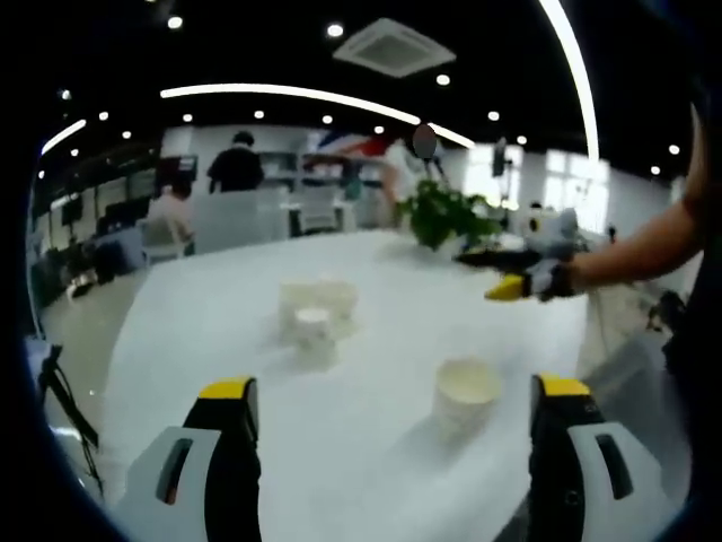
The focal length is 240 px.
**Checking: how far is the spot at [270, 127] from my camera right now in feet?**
Close to 13.3 feet.

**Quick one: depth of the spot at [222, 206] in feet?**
Depth: 2.9 feet.

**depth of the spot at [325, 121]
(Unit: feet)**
It's about 15.7 feet away.

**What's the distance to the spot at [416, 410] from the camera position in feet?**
Somewhere near 0.9 feet.

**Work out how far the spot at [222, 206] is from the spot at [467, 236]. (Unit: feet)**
I get 3.5 feet.

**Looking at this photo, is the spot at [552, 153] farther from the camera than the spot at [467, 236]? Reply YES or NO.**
YES

